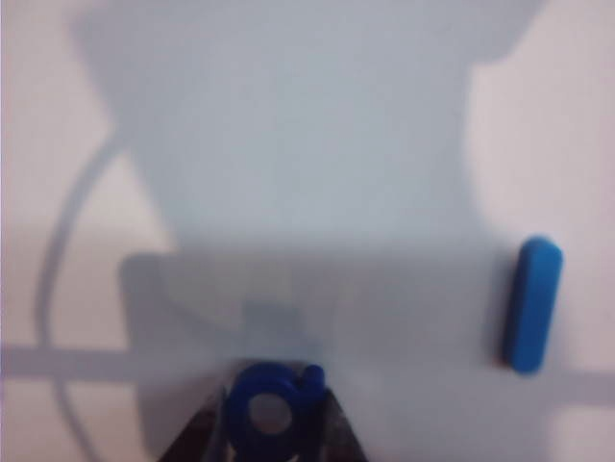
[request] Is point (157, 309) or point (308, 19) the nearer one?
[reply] Point (308, 19)
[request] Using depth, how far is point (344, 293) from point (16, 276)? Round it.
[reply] 8 centimetres
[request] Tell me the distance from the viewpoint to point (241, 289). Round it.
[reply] 10 centimetres
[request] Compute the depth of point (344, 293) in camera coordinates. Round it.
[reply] 10 centimetres
